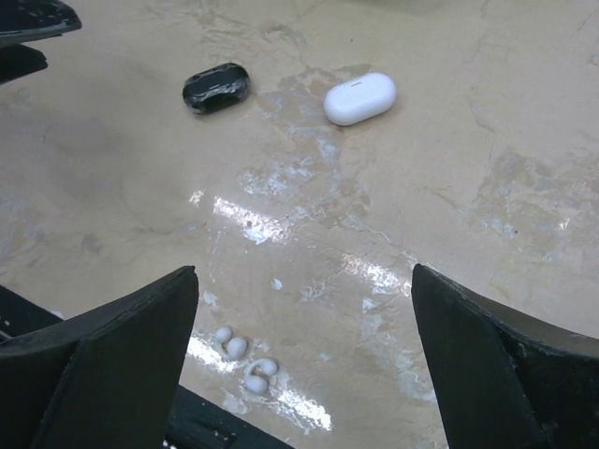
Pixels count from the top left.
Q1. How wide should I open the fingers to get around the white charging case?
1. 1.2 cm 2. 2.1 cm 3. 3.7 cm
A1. 3. 3.7 cm

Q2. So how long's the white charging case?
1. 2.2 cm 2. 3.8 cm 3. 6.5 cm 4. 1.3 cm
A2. 3. 6.5 cm

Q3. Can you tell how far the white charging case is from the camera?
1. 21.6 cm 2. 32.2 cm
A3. 2. 32.2 cm

